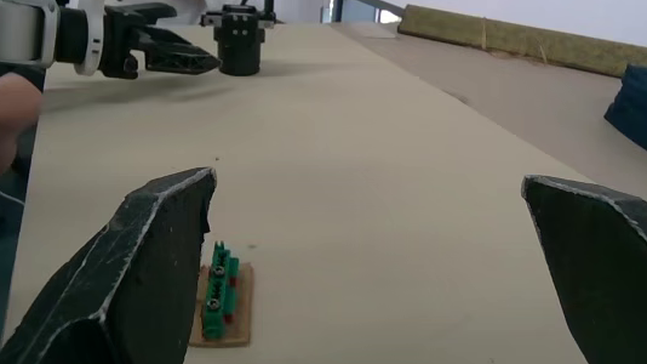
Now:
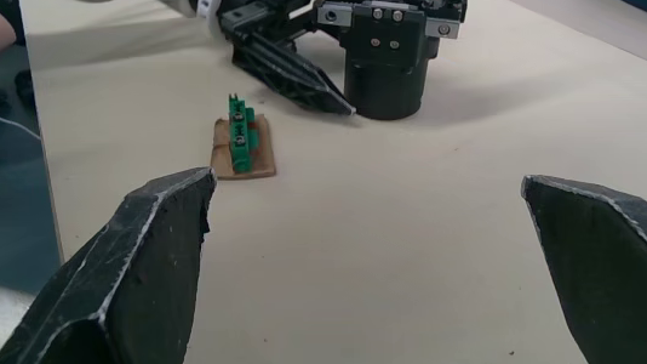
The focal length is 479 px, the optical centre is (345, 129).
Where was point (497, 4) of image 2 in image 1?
[514, 145]
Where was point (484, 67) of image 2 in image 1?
[493, 222]
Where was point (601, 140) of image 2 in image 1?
hidden
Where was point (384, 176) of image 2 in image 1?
[368, 360]
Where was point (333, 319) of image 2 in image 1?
out of view
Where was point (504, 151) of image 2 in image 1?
[506, 337]
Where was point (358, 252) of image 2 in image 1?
out of view
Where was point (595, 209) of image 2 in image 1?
on the gripper
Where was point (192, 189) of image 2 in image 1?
on the gripper
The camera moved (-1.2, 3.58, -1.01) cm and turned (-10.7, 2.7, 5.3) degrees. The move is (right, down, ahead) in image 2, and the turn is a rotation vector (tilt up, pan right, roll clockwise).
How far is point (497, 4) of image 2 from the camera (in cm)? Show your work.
Same point in image 1: (514, 145)
Lens distortion: small
Corrected for the turn = (514, 145) rotated by (10.7, -2.7, -5.3) degrees = (488, 41)
Shift in y = 41 − 4 = 37 px
Pixels from centre = 41 − 129 = -88 px
Depth = (focal length × move down − pixels from centre × move ahead) / shift = (479 × 3.58 − (-88) × (-1.01)) / 37 = (1714.82 − 88.88) / 37 = 1625.94 / 37 = 43.9 cm
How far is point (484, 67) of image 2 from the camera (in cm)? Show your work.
Same point in image 1: (493, 222)
Lens distortion: small
Corrected for the turn = (493, 222) rotated by (10.7, -2.7, -5.3) degrees = (470, 118)
Shift in y = 118 − 67 = 51 px
Pixels from centre = 118 − 129 = -11 px
Depth = (focal length × move down − pixels from centre × move ahead) / shift = (479 × 3.58 − (-11) × (-1.01)) / 51 = (1714.82 − 11.11) / 51 = 1703.71 / 51 = 33.4 cm
